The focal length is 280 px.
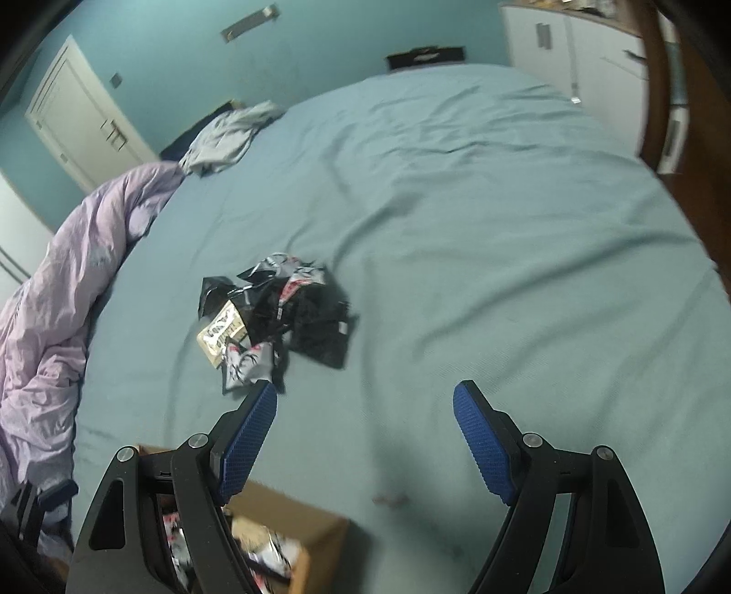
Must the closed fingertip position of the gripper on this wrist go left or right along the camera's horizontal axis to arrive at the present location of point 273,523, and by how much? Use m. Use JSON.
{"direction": "left", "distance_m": 0.056}

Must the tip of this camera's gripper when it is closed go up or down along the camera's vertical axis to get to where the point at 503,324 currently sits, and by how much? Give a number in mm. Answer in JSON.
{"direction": "up", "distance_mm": 25}

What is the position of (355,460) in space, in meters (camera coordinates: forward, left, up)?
(0.193, 0.007, -0.114)

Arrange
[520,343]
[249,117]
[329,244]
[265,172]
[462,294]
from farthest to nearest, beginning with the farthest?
[249,117], [265,172], [329,244], [462,294], [520,343]

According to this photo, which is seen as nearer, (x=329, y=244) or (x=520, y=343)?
(x=520, y=343)

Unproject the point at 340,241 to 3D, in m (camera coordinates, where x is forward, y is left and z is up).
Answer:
(0.297, 0.027, 0.074)

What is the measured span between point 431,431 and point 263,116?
807mm

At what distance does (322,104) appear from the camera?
0.577 meters

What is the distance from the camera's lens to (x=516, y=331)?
0.201 metres

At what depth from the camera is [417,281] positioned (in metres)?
0.249

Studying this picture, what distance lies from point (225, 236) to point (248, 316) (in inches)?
8.07

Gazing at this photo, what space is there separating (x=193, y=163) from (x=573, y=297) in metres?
0.779

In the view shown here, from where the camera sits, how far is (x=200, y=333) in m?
0.285

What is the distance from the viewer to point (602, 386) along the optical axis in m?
0.155

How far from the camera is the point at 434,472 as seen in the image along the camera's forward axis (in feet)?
0.570

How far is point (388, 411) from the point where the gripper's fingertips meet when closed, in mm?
87

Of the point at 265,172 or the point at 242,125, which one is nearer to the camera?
the point at 265,172

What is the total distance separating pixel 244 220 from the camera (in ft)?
1.275

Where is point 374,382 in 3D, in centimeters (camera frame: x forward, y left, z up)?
(21.9, -0.7, -5.7)

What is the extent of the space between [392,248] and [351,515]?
0.796 ft

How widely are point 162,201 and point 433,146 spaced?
0.707 meters

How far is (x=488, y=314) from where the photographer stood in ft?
0.705

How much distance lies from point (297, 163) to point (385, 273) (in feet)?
1.003

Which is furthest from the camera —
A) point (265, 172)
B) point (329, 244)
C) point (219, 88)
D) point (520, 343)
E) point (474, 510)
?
point (219, 88)

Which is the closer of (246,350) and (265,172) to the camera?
(246,350)

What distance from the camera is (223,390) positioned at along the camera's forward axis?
9.42 inches

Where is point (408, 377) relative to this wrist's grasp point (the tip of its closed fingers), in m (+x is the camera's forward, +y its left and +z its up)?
(0.083, -0.033, -0.015)
